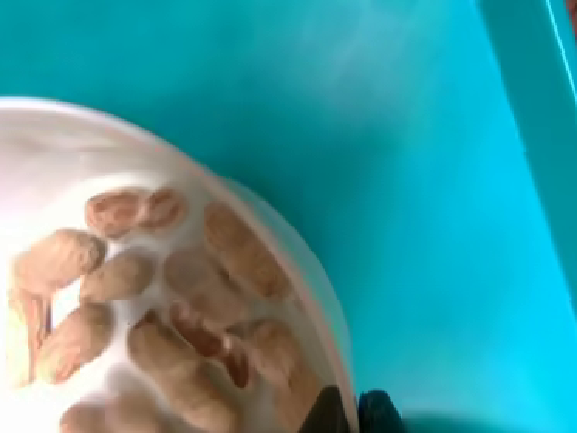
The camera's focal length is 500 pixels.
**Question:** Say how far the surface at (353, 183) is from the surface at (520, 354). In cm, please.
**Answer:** 7.4

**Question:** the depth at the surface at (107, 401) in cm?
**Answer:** 14.4

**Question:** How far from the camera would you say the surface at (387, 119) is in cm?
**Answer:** 14.0

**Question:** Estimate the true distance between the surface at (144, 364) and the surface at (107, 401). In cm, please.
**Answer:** 1.6

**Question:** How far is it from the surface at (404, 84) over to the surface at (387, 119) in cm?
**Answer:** 1.1

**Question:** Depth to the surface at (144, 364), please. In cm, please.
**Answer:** 14.1

